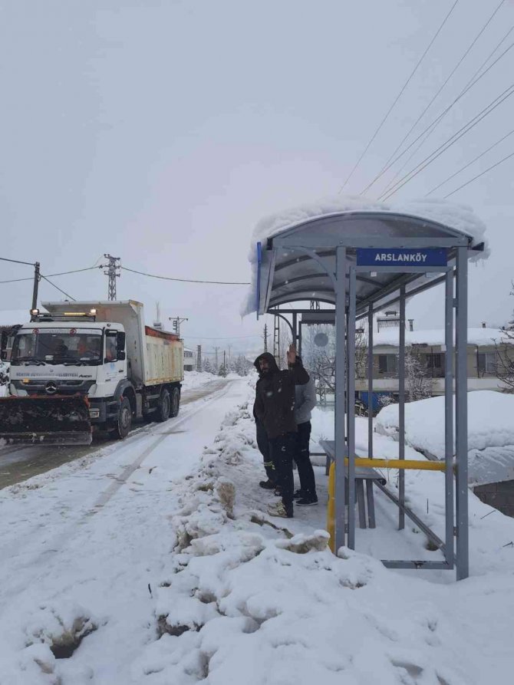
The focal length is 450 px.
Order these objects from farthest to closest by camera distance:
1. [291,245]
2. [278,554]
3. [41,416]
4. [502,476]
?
[41,416]
[502,476]
[291,245]
[278,554]

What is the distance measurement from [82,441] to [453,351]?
714 cm

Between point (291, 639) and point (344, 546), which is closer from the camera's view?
point (291, 639)

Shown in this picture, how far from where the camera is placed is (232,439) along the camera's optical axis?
819cm

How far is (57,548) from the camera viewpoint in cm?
399

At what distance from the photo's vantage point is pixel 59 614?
8.95ft

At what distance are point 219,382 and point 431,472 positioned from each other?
41.5m

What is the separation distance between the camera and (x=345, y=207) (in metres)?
3.60

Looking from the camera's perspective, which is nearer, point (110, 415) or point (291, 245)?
point (291, 245)

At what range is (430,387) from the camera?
30.6m

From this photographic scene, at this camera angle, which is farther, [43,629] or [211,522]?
[211,522]

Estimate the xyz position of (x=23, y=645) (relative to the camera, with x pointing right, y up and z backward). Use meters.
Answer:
(-1.30, -1.69, -2.49)

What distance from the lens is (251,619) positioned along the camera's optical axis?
246 cm

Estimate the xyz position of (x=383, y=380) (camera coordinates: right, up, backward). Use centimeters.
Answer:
(918, -274, -3244)

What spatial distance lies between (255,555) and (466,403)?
79.5 inches

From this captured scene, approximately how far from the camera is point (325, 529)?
4445 mm

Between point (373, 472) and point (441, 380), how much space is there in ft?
101

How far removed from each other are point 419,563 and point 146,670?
222 centimetres

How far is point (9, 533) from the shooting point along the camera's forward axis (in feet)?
14.3

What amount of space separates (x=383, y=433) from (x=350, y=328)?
6789 mm

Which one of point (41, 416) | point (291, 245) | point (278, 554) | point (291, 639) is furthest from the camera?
point (41, 416)

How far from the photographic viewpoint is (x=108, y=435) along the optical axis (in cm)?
1034

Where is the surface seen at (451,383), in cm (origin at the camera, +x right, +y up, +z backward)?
(156, -33, -358)
